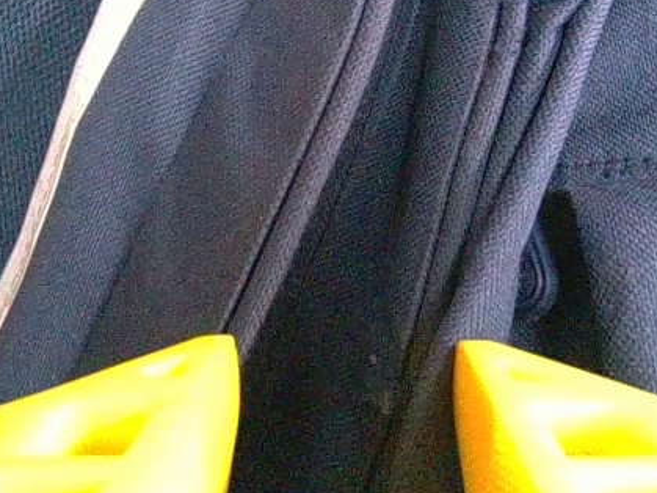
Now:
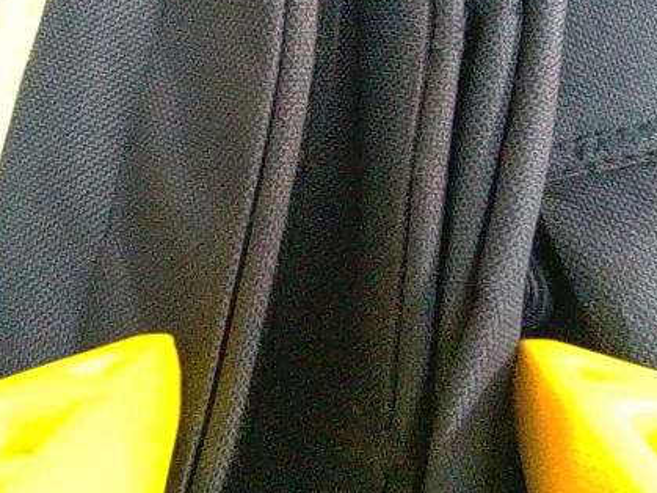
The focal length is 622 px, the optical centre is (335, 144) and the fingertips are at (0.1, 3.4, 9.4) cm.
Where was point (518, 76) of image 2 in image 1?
[547, 84]
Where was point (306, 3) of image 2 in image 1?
out of view
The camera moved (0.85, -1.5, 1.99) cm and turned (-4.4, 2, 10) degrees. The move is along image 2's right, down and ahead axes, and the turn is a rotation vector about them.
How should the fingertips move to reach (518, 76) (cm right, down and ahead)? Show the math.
Same point in image 1: (547, 84)
Lens distortion: small
Corrected for the turn = (547, 84) rotated by (4.4, -2, -10) degrees = (508, 2)
Disparity in y = 2 - 76 = -74 px
Pixels from centre = 2 - 144 = -142 px
Depth = (focal length * move down - pixels from centre * move ahead) / disparity = (622 * (-1.5) - (-142) * 1.99) / (-74) = (-933 - (-282.58)) / (-74) = -650.42 / (-74) = 8.8 cm
Right of the camera = (x - centre x) * depth / focal length = (518 - 335) * 8.8 / 622 = 2.6 cm
Down from the camera = (y - centre y) * depth / focal length = (76 - 144) * 8.8 / 622 = -1.0 cm
Offset = (right, down, depth) - fingertips = (2.6, -1.0, 8.8) - (0.1, 3.4, 9.4) = (2.5, -4.4, -0.6) cm
Between the fingers? no
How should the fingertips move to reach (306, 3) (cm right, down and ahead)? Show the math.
Same point in image 1: out of view, so can't triangulate
Depth by eye ~ 9.2 cm
Right of the camera = (x - centre x) * depth / focal length = (306 - 335) * 9.2 / 622 = -0.4 cm
Down from the camera = (y - centre y) * depth / focal length = (3 - 144) * 9.2 / 622 = -2.1 cm
Offset = (right, down, depth) - fingertips = (-0.4, -2.1, 9.2) - (0.1, 3.4, 9.4) = (-0.5, -5.5, -0.2) cm
Between the fingers? no
